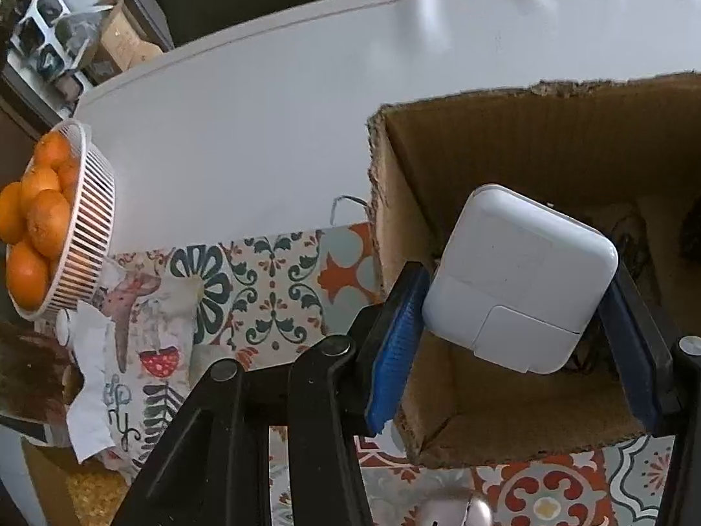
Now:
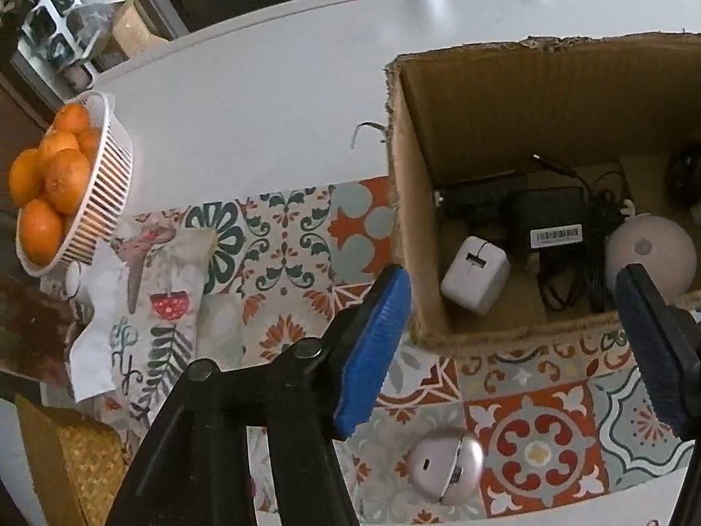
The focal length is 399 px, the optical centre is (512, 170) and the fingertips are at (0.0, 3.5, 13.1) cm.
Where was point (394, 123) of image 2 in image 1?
[378, 195]
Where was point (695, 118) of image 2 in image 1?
out of view
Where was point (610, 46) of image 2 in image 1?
[636, 90]
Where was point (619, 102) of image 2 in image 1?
[640, 148]
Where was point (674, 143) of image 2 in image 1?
[697, 186]
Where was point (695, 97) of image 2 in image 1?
out of view
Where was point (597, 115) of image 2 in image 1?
[614, 162]
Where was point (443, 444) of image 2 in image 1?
[451, 505]
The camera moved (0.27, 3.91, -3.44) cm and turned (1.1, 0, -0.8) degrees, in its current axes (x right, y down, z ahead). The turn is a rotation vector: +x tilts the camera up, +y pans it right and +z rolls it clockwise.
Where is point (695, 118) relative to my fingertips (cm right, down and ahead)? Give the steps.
Match in image 1: out of view, so can't triangulate
Depth by eye: about 29.8 cm
Right of the camera: about 14.8 cm
Down from the camera: about -4.2 cm
Offset = (right, down, depth) - fingertips = (14.8, -4.2, 29.8) - (0.0, 3.5, 13.1) = (14.8, -7.7, 16.7) cm
Would the fingertips close on that exact spot? no
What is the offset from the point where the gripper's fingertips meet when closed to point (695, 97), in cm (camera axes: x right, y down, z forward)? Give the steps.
Match in image 1: out of view, so can't triangulate
Depth by eye: about 27.2 cm
Right of the camera: about 13.6 cm
Down from the camera: about -5.4 cm
Offset = (right, down, depth) - fingertips = (13.6, -5.4, 27.2) - (0.0, 3.5, 13.1) = (13.6, -8.9, 14.1) cm
Would the fingertips close on that exact spot? no
